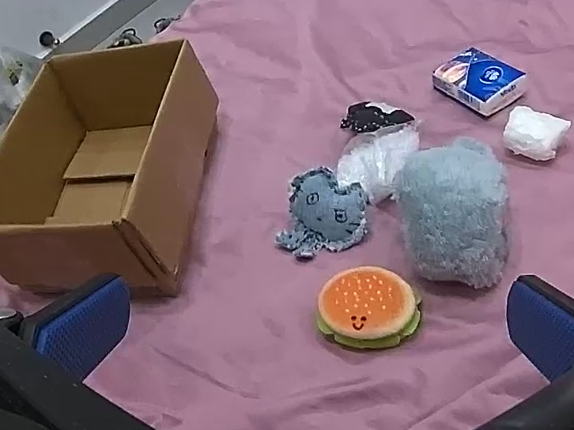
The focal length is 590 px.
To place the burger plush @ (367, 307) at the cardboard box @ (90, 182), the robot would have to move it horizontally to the left in the image.
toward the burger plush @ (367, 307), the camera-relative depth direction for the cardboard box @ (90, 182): closer
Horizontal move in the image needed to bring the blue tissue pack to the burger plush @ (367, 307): left.
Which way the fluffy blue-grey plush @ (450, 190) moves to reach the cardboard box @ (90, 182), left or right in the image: left.
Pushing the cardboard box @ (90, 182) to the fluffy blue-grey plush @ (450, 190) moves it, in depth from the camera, closer
